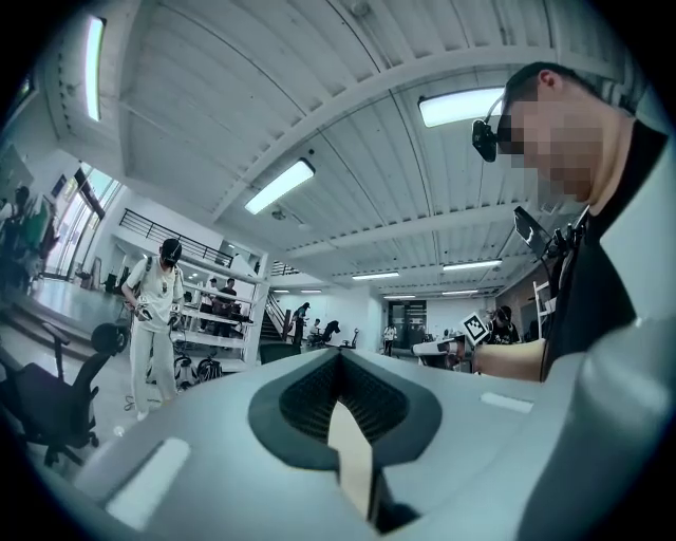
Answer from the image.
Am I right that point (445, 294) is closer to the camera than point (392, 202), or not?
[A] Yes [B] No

[B]

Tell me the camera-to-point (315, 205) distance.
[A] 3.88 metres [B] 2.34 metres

[B]

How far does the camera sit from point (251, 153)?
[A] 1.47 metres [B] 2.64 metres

[A]

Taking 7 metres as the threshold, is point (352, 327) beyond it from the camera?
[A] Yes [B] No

[B]

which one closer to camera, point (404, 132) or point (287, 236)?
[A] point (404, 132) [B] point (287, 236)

[A]

